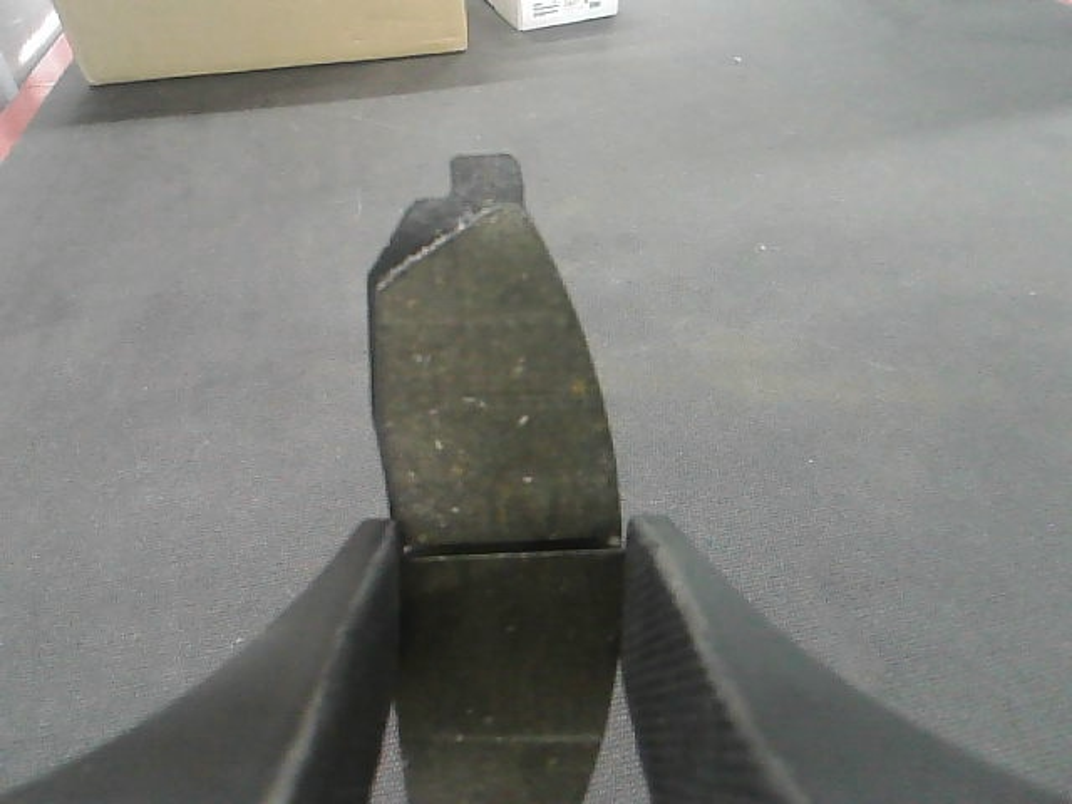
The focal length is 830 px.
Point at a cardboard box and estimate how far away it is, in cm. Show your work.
Position in the image: (268, 36)
Endpoints: (69, 42), (468, 42)
Apparent size = 468 - 69 = 399 px
True size ≈ 45.7 cm
Distance = focal length · true size / apparent size = 830 · 45.7 / 399 = 95.1 cm
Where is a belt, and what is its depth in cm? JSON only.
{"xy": [871, 337], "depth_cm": 54.4}
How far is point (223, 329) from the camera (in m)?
0.590
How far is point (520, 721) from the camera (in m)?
0.137
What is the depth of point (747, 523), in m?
0.429
